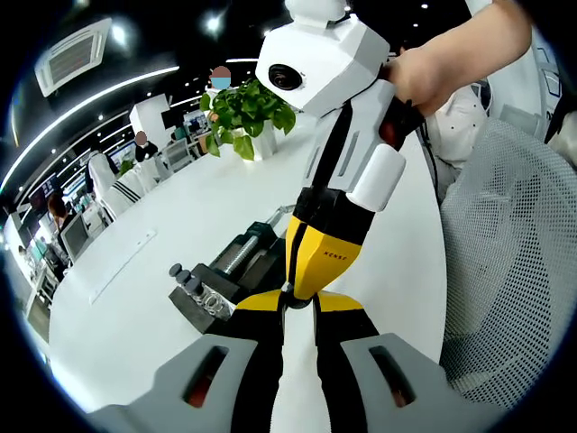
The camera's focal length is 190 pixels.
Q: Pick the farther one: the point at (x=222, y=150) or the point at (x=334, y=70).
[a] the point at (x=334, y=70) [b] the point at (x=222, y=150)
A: [b] the point at (x=222, y=150)
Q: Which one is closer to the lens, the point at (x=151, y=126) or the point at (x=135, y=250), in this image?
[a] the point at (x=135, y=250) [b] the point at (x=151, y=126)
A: [a] the point at (x=135, y=250)
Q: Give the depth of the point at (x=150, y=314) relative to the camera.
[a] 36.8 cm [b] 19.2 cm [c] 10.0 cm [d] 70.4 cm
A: [b] 19.2 cm
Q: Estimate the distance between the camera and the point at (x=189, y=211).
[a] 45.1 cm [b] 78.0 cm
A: [a] 45.1 cm
